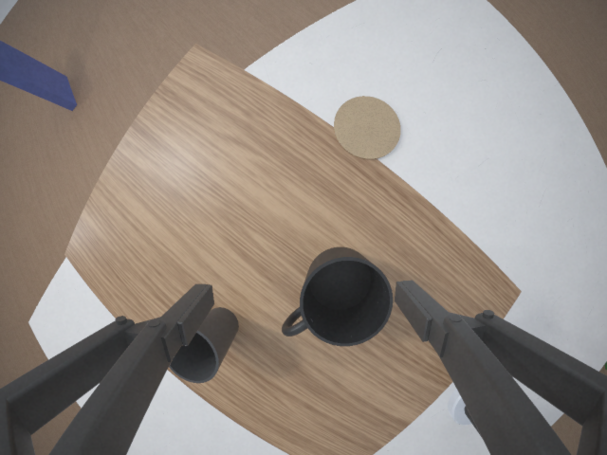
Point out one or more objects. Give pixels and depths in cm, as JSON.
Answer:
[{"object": "coaster", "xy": [367, 127], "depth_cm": 33.4}, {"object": "cup", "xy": [200, 353], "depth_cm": 30.4}, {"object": "mug", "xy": [341, 300], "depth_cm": 33.9}]

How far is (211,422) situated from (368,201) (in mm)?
420

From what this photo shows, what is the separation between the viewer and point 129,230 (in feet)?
1.20

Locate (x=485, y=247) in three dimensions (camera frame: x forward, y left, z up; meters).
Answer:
(0.328, -0.251, -0.028)

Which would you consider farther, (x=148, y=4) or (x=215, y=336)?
(x=148, y=4)

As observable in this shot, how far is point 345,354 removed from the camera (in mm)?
343

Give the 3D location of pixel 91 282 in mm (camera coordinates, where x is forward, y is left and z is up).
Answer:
(373, 362, -95)

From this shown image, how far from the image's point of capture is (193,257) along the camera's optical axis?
0.36m

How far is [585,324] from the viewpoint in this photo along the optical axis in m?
0.31

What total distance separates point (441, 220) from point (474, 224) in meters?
0.05

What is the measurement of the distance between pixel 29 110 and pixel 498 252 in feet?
7.85

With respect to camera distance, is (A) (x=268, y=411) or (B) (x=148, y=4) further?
(B) (x=148, y=4)

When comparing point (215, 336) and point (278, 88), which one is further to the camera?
point (278, 88)

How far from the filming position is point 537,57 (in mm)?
312

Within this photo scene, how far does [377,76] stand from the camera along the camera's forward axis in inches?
13.26

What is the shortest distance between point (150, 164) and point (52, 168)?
4.504ft

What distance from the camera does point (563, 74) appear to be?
859 mm

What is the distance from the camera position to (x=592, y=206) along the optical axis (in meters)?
0.31
